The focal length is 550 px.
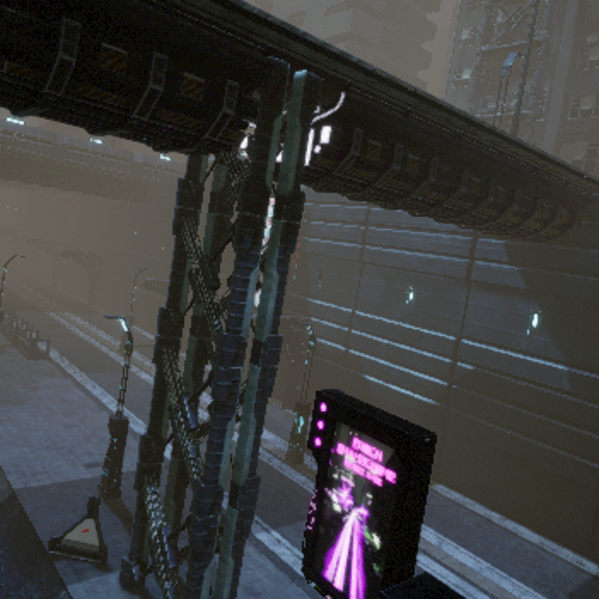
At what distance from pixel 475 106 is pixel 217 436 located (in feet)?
104

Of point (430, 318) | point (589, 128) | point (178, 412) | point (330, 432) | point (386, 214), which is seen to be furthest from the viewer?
point (589, 128)

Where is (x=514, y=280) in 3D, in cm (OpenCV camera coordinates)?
(805, -75, 2044)

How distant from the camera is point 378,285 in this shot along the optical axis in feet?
84.6

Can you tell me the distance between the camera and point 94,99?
8329 millimetres

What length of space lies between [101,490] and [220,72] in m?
13.5

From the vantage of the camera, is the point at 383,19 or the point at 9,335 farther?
the point at 383,19

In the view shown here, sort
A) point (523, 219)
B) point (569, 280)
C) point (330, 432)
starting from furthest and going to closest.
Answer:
point (569, 280) → point (523, 219) → point (330, 432)

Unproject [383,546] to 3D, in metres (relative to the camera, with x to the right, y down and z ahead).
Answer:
(1.31, 3.84, 8.78)

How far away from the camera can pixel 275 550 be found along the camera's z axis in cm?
1591

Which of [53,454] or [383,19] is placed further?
[383,19]

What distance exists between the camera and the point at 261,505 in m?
18.4

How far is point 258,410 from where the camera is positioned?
1139 cm

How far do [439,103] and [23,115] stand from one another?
8.01m

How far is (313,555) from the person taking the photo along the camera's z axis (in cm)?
991

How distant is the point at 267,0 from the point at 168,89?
5885cm

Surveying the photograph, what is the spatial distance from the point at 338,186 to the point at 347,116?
2096 mm

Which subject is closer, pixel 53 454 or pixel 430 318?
pixel 53 454

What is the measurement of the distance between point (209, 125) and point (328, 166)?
2.98m

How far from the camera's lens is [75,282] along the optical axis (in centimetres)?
5720

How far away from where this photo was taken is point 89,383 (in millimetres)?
28319

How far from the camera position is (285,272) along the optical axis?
11.2 meters

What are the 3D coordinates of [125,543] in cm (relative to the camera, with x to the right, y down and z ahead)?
(-467, 650, 1507)
